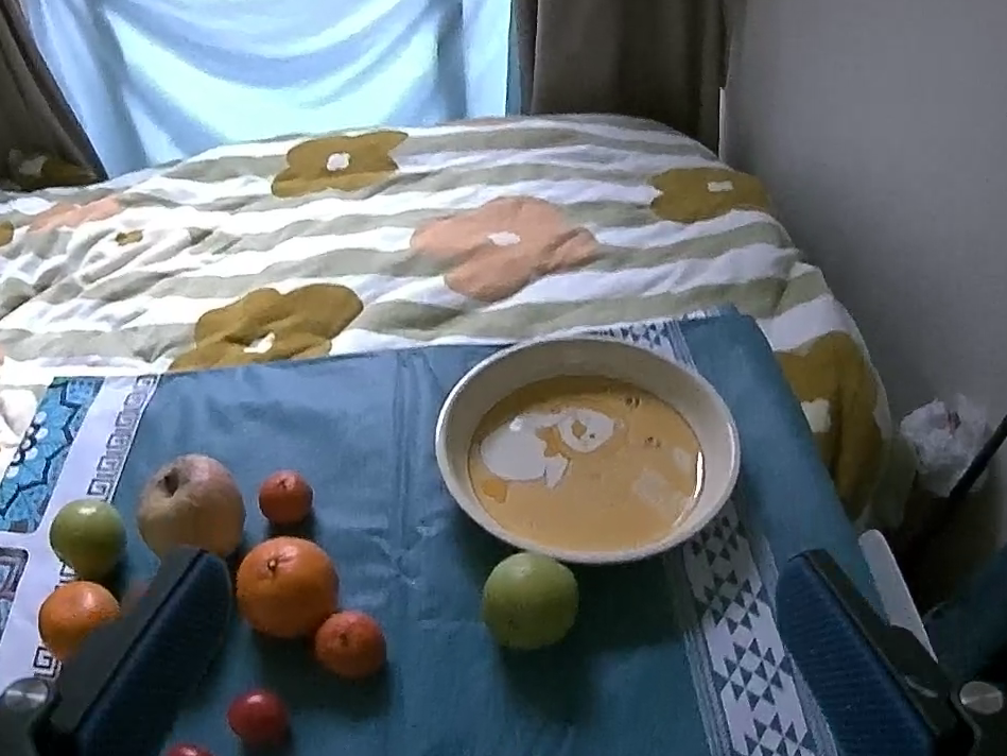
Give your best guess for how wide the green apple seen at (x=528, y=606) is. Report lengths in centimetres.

5.0 centimetres

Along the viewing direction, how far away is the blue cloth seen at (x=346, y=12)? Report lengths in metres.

1.447 metres

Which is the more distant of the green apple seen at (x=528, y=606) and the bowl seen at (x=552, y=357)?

the bowl

